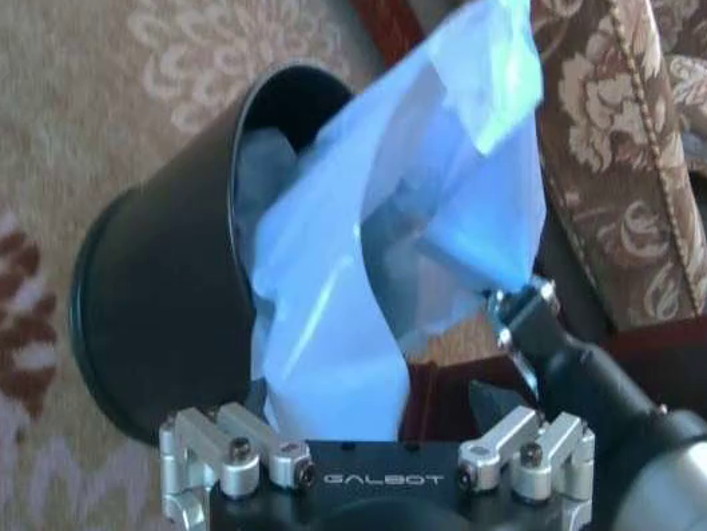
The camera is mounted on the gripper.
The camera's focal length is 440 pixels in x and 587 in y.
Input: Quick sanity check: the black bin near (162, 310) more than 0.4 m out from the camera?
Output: No
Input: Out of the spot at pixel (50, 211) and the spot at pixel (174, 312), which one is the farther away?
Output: The spot at pixel (50, 211) lies farther out.
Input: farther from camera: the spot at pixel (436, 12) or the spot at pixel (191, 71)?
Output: The spot at pixel (436, 12) is more distant.
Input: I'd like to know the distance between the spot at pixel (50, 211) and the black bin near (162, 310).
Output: roughly 0.182 m
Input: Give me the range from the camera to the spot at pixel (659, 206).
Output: 0.796 m from the camera.
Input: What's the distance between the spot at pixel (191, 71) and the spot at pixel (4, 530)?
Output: Around 0.419 m, point to point.
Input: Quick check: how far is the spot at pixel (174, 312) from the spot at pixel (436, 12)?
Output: Close to 0.613 m.
